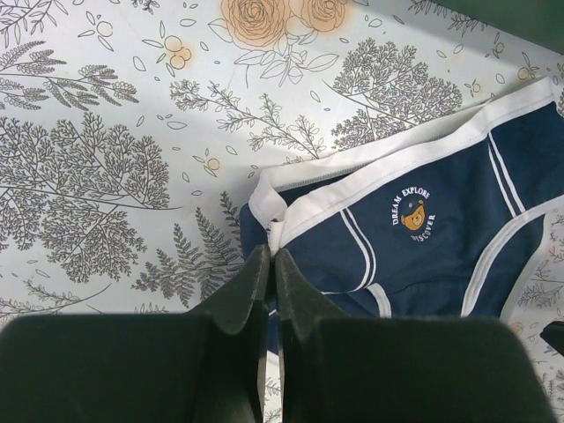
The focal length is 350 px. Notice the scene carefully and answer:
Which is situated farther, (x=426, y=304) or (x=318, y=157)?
(x=426, y=304)

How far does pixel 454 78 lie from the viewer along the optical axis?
227 mm

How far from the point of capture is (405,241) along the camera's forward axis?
0.24m

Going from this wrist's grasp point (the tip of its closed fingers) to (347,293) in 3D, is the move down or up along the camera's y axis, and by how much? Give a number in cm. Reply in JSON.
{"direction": "down", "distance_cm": 3.9}

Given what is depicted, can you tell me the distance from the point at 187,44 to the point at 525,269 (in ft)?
0.99

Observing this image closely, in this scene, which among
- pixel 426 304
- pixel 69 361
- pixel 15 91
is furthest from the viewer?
pixel 426 304

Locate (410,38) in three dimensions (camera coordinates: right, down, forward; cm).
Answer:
(8.5, -11.1, 21.6)

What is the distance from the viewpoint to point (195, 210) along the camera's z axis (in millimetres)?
224

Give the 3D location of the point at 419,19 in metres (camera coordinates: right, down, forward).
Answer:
(0.090, -0.122, 0.213)

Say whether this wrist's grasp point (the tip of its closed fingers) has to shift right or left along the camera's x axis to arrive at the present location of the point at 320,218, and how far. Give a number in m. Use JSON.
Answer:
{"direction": "right", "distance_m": 0.030}

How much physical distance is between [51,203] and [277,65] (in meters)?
0.16

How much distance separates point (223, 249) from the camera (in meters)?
0.23

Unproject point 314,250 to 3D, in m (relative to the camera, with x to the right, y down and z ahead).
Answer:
(0.025, 0.023, 0.225)

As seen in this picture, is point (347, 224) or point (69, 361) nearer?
point (69, 361)

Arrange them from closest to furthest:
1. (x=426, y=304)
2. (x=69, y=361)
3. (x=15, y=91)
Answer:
(x=69, y=361) < (x=15, y=91) < (x=426, y=304)

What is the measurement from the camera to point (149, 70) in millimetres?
198

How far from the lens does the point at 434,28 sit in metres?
0.22

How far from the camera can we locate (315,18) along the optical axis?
204 millimetres

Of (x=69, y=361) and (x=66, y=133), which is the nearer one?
(x=69, y=361)

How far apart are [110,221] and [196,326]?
20.1 centimetres

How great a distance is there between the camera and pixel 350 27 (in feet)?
0.68

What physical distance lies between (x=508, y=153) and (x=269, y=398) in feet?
0.84

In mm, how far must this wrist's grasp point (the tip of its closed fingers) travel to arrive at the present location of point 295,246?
73

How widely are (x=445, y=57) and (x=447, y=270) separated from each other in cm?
15.0

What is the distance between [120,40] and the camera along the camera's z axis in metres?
0.19

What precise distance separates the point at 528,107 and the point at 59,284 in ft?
1.10

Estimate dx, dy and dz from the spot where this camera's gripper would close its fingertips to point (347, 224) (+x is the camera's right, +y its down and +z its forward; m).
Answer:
(0.049, -0.012, 0.077)
